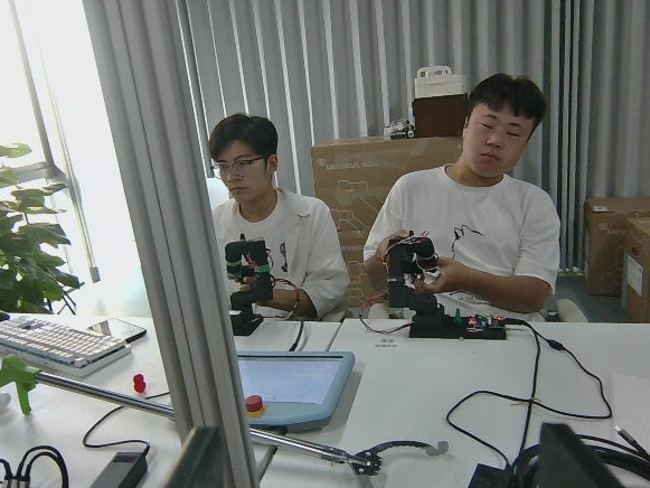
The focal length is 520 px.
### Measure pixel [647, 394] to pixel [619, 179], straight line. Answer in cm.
approx 265.0 centimeters

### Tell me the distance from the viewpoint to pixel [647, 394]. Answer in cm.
It's 81.4 centimeters away.

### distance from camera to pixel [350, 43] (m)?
Its depth is about 3.159 meters.

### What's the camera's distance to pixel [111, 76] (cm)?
About 39.9 centimeters from the camera.

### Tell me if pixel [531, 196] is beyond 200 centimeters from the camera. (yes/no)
no

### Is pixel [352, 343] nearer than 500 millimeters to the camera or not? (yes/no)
no

